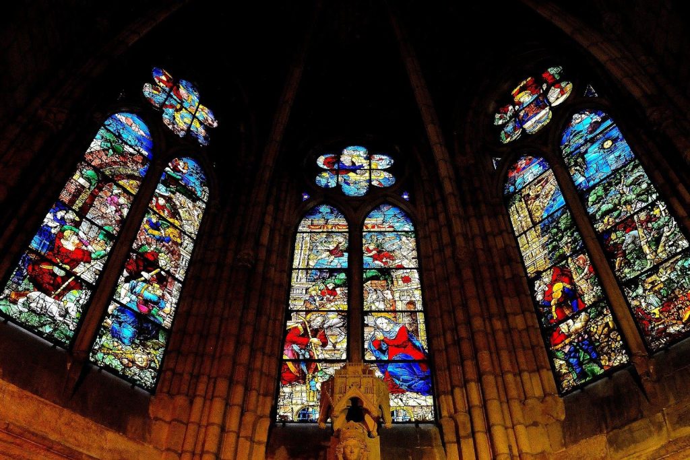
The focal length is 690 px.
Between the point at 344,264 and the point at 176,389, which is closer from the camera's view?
the point at 176,389

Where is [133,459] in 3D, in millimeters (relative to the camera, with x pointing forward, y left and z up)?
(7531, 2309, -2503)

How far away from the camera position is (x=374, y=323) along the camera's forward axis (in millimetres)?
9797

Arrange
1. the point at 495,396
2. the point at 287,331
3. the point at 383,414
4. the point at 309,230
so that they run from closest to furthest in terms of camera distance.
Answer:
1. the point at 383,414
2. the point at 495,396
3. the point at 287,331
4. the point at 309,230

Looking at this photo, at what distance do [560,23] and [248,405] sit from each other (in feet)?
23.3

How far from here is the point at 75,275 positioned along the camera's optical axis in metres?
8.38

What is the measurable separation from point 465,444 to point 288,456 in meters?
2.10

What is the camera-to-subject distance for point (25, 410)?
6.90 meters

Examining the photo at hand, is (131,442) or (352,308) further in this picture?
(352,308)

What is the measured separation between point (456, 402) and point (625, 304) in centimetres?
233

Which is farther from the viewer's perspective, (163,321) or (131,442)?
(163,321)

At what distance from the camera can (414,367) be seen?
30.5 feet

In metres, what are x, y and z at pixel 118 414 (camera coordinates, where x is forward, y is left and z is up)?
(7.82, 2.56, -2.09)

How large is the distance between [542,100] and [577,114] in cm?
89

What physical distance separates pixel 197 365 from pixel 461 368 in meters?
3.30

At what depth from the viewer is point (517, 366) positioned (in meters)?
8.47

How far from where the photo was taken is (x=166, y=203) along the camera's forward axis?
10383 millimetres

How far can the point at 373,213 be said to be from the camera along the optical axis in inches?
468

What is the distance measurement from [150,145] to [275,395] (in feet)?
14.7

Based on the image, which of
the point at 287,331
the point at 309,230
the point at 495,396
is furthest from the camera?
the point at 309,230

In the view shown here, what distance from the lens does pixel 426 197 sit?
11570 millimetres

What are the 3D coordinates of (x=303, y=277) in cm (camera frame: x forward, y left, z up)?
(1060, 64, -72)

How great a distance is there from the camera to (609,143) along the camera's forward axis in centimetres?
995
